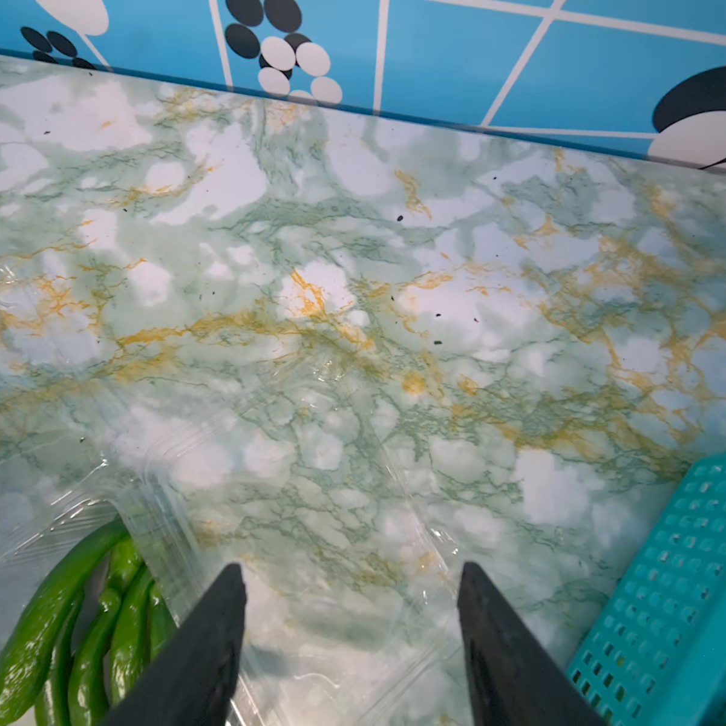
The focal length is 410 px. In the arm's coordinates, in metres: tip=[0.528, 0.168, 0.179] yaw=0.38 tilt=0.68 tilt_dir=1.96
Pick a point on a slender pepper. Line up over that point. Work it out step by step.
Slender pepper: pixel (21, 667)
Going straight down, the gripper lands at: (339, 505)
Gap right in the picture ≈ -0.161 m
Gap up in the picture ≈ -0.070 m
Picture right, in the arm's axes = (cos(yaw), sin(yaw)) = (cos(0.38), sin(0.38)) = (0.929, 0.371)
Picture up, in the arm's axes = (-sin(yaw), cos(yaw)) = (-0.371, 0.929)
Move = gap right × picture right + gap up × picture up = -0.161 × (0.929, 0.371) + (-0.070) × (-0.371, 0.929) = (-0.124, -0.125) m
New position = tip + move = (0.528, 0.168) + (-0.124, -0.125) = (0.404, 0.043) m
Distance to move = √((-0.124)² + (-0.125)²) = 0.176 m
Lined up to begin with (within 0.02 m)? 0.176 ≥ 0.02, so no
